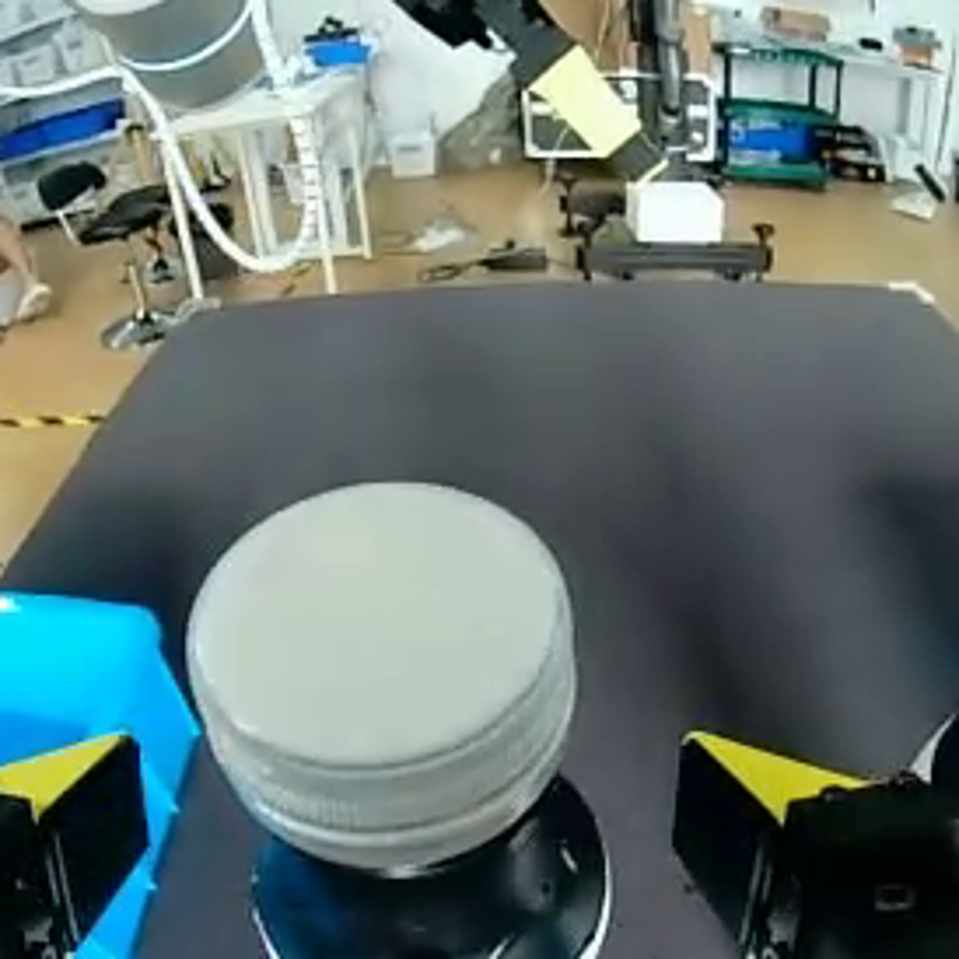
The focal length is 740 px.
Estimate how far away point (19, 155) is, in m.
3.471
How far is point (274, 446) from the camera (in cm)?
44.1
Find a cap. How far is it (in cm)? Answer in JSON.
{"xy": [379, 635], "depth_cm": 7.1}
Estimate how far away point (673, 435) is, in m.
0.422
